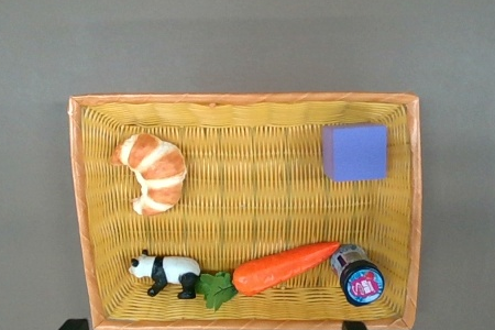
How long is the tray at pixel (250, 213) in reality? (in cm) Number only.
39.7
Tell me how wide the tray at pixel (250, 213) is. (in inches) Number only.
11.0
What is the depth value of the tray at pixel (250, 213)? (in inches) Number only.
22.0
